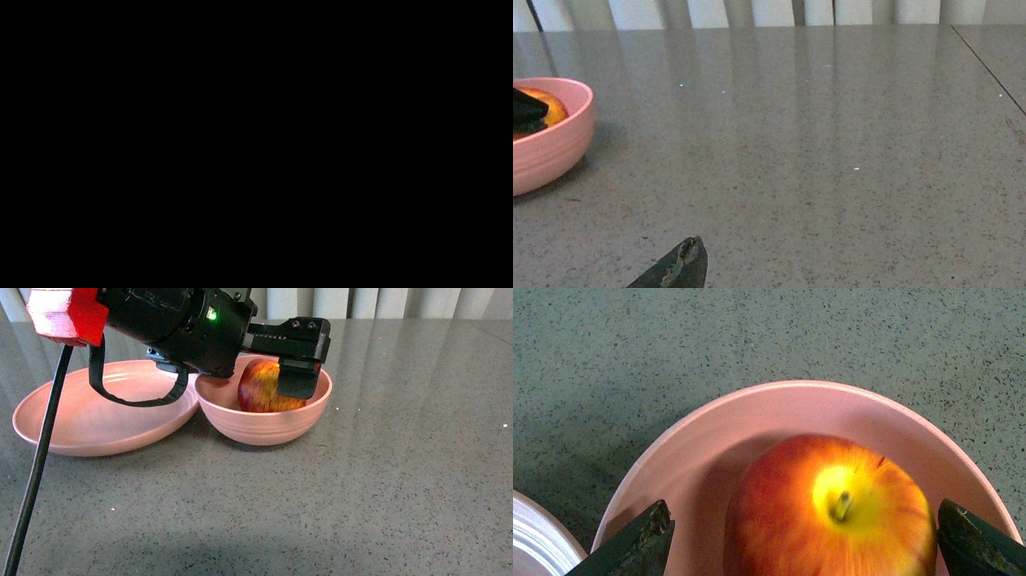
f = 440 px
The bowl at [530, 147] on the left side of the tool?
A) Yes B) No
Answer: A) Yes
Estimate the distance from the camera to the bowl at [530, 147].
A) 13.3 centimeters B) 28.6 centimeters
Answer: B) 28.6 centimeters
